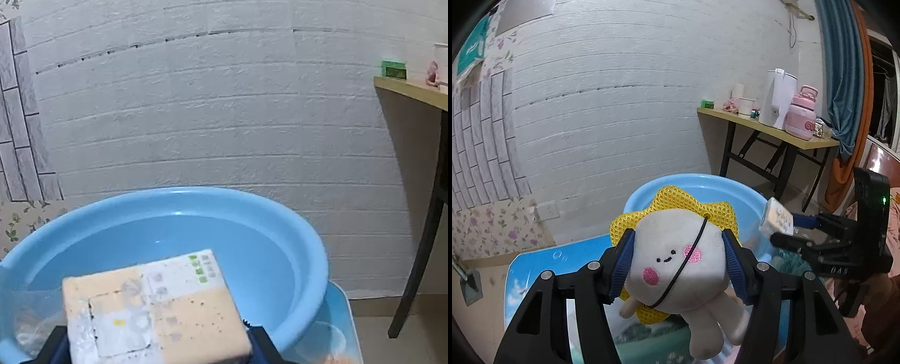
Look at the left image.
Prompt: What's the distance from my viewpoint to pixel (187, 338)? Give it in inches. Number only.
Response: 3.8

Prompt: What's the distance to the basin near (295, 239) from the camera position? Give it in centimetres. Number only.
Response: 24.7

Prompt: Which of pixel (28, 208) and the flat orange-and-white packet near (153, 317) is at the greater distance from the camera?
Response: pixel (28, 208)

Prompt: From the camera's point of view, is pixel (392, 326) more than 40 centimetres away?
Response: yep

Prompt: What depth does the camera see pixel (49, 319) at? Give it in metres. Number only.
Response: 0.153

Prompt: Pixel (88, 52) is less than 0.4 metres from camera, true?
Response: nope

